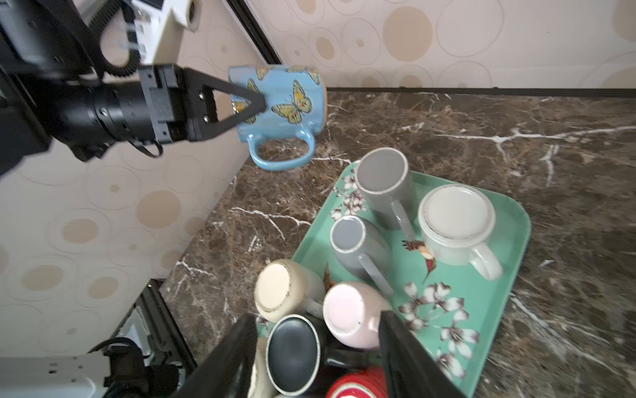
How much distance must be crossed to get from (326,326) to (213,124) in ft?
0.875

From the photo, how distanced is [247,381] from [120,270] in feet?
2.351

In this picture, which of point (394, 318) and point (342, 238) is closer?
point (394, 318)

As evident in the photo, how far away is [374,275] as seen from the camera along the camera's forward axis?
0.984 ft

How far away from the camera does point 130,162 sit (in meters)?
0.546

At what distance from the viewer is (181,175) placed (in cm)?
63.9

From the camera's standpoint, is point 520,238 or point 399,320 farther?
point 520,238

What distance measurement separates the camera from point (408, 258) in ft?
1.161

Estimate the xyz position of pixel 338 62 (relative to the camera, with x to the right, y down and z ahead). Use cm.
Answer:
(6.0, -34.8, 61.7)

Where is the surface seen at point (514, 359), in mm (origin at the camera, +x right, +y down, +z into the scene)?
(228, 174, 256)

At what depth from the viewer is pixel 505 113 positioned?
39.1 centimetres

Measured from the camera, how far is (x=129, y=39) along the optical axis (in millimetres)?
218

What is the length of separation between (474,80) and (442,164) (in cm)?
20.2

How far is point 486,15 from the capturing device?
0.371 m

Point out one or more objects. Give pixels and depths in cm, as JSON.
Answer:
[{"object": "green floral tray", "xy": [508, 241], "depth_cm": 30.5}]

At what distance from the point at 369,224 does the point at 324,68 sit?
52.1cm

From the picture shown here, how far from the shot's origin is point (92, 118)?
214 mm

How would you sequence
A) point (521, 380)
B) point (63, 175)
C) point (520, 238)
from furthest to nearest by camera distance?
1. point (63, 175)
2. point (520, 238)
3. point (521, 380)
